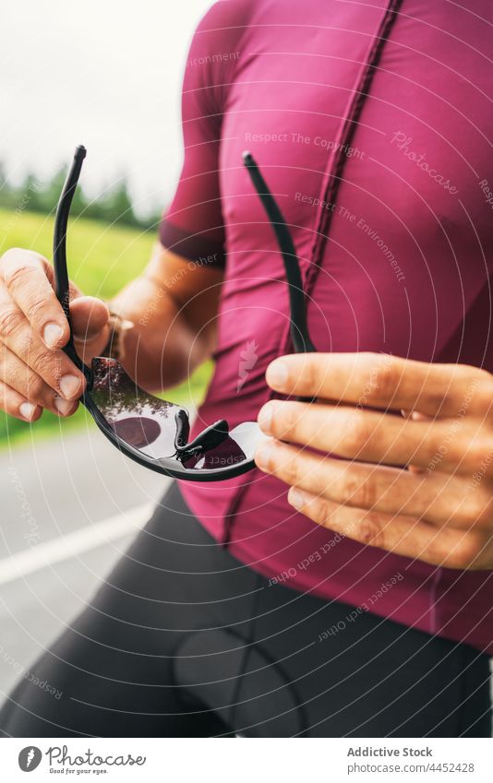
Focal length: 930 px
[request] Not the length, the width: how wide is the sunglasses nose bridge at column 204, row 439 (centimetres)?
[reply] 1.9 centimetres
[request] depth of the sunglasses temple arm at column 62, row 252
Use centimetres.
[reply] About 40.4 centimetres from the camera.
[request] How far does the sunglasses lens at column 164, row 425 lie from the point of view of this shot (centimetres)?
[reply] Roughly 42.5 centimetres.
